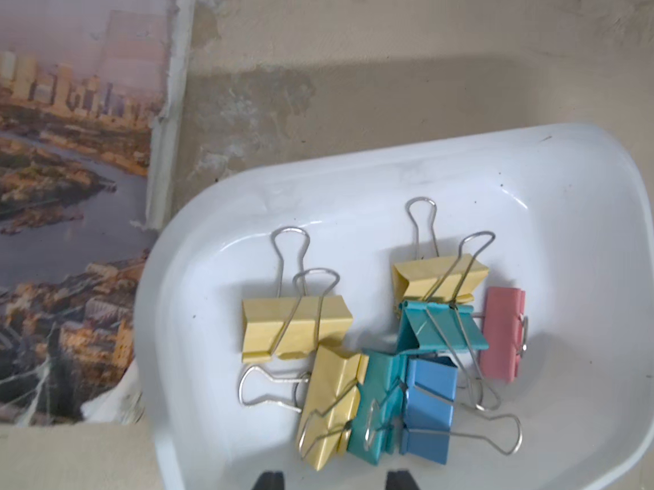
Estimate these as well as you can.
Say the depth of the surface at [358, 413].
Around 7.5 inches.
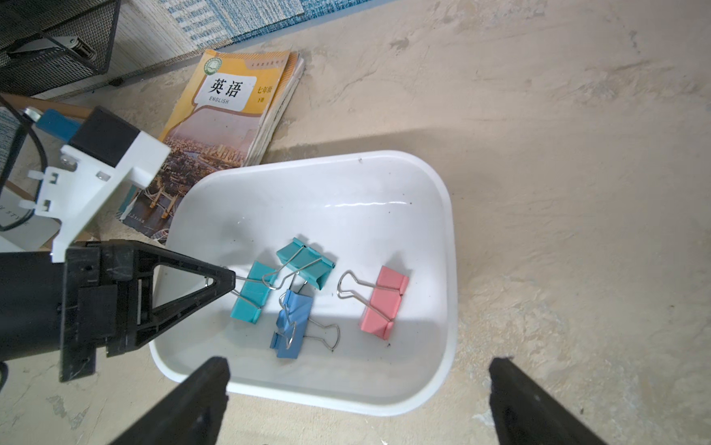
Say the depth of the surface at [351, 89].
Around 12.7 inches.
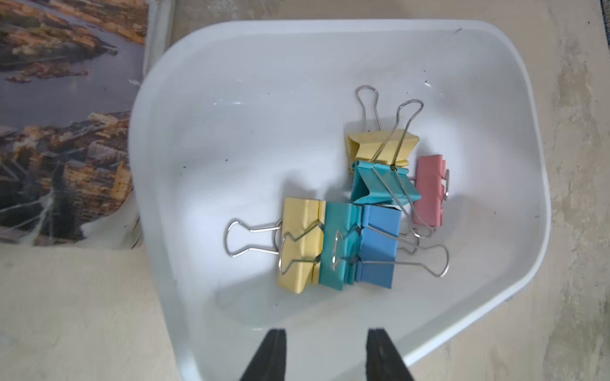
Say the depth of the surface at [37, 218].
Around 5.2 inches.
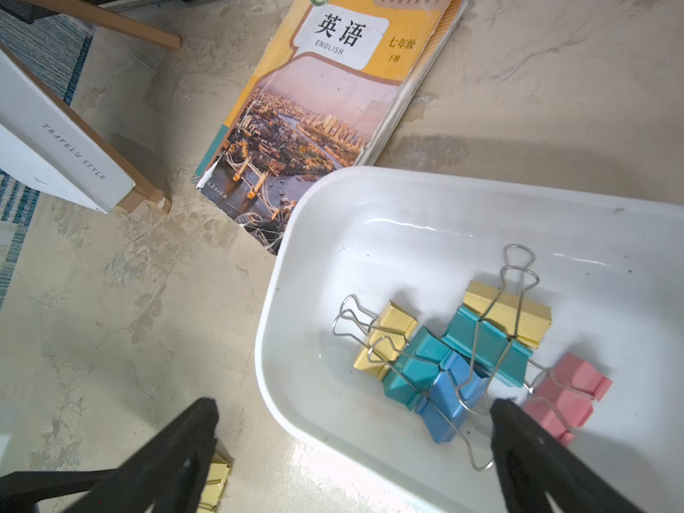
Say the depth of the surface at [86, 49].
Around 21.1 inches.
